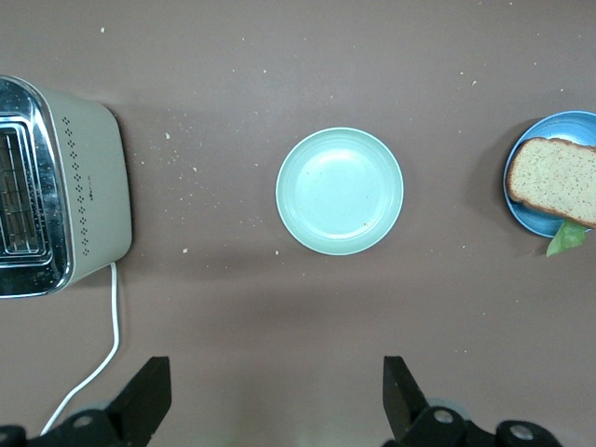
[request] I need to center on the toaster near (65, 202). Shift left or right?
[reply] Left
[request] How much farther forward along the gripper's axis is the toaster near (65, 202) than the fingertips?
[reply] 250 mm
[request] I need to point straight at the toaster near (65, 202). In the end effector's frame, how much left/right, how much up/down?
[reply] 258 mm to the left, then 69 mm up
